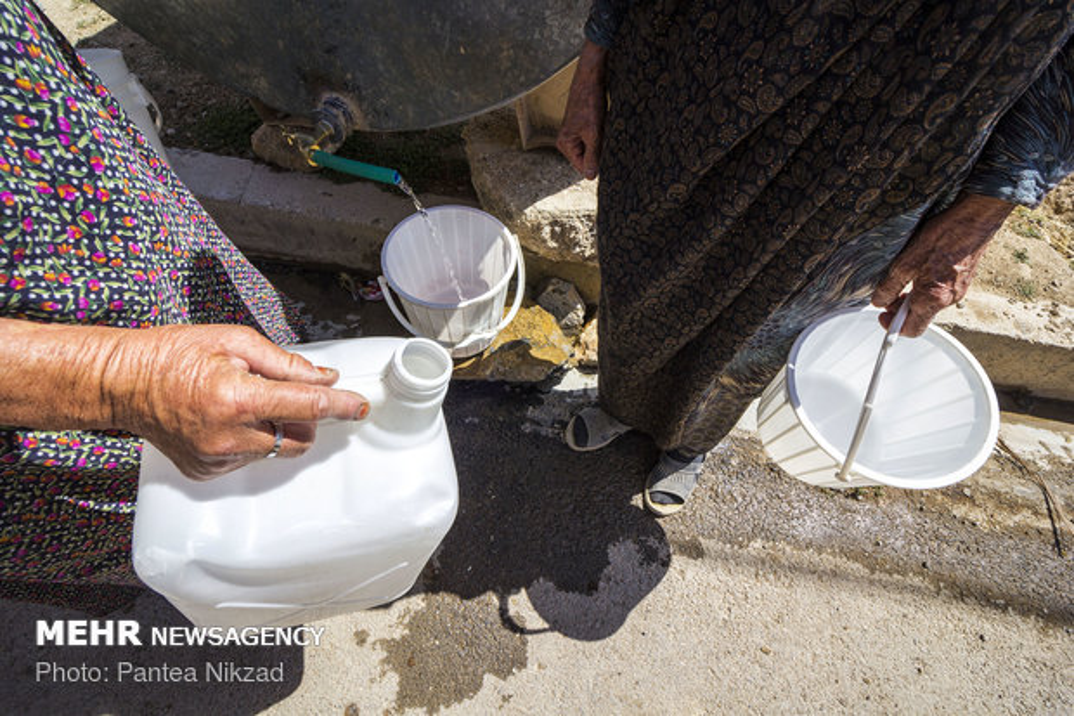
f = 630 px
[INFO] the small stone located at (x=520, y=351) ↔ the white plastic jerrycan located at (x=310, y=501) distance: 581 mm
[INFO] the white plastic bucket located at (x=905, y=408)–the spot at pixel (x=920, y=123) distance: 437 mm
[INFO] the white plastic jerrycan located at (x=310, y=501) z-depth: 563 mm
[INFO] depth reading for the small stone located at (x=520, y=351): 1099 mm
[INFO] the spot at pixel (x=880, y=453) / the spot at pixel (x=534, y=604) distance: 519 mm
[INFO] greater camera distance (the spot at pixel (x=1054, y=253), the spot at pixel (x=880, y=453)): the spot at pixel (x=1054, y=253)
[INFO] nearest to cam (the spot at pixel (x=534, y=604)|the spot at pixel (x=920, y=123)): the spot at pixel (x=920, y=123)
